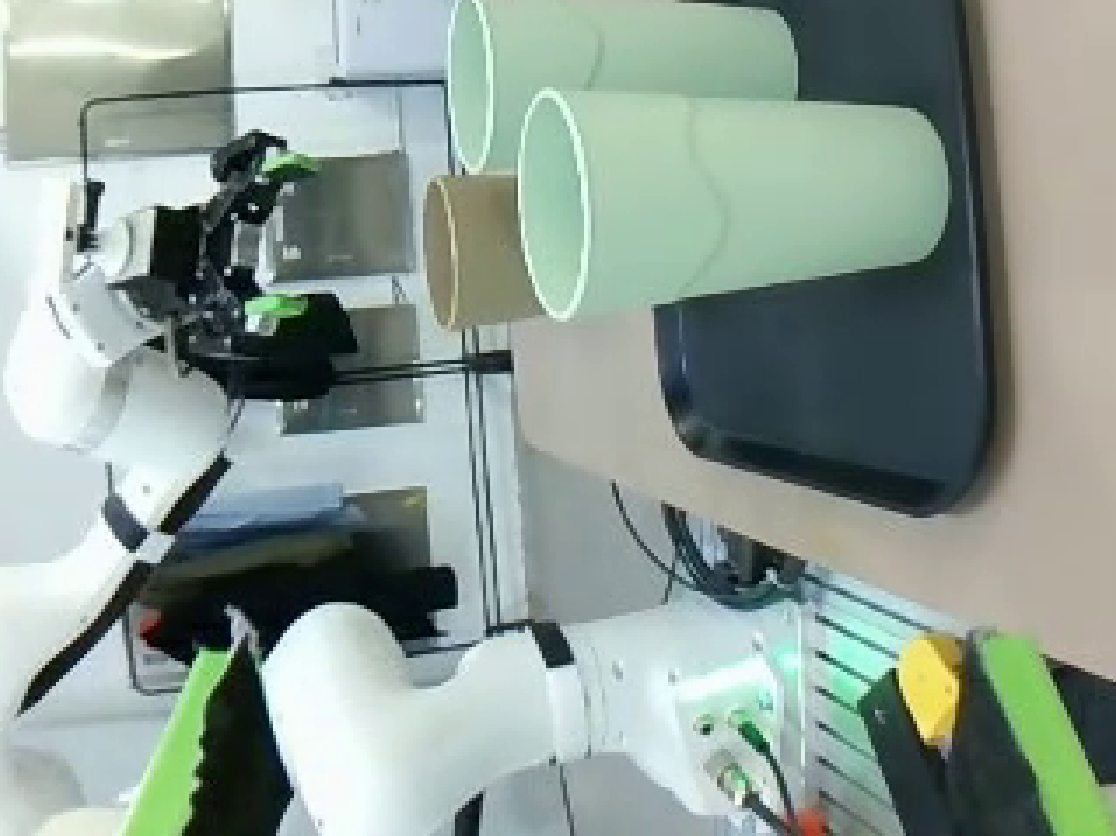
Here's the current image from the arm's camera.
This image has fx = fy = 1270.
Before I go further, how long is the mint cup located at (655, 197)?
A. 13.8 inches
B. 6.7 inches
B. 6.7 inches
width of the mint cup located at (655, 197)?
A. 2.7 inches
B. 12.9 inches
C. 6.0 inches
A. 2.7 inches
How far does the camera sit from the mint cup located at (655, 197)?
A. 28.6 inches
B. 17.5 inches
B. 17.5 inches
